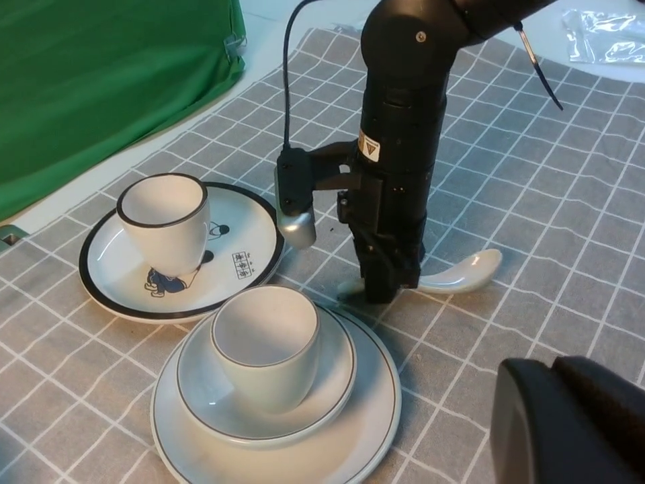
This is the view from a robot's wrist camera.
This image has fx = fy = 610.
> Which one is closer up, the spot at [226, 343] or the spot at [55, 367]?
the spot at [226, 343]
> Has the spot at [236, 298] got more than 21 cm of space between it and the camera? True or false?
true
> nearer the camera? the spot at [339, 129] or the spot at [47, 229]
the spot at [47, 229]
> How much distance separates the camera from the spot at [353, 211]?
47.0 cm
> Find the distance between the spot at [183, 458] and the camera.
41.0 cm
